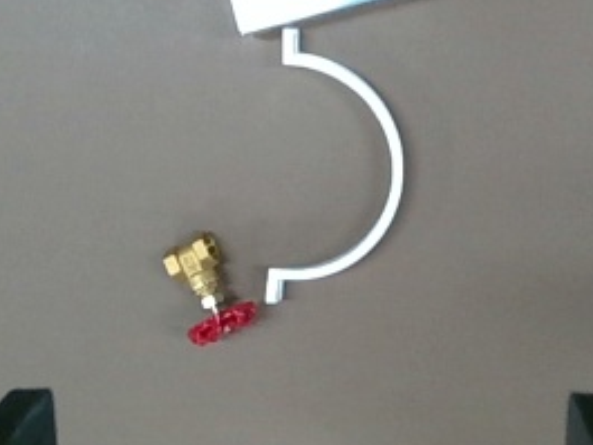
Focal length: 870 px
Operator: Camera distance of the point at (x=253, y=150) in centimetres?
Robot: 64.3cm
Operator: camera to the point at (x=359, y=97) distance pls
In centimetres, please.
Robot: 62.3cm
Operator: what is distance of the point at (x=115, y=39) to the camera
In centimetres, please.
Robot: 64.2cm
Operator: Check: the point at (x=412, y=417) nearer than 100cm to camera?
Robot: Yep
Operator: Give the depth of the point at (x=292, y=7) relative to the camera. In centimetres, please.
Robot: 58.4cm
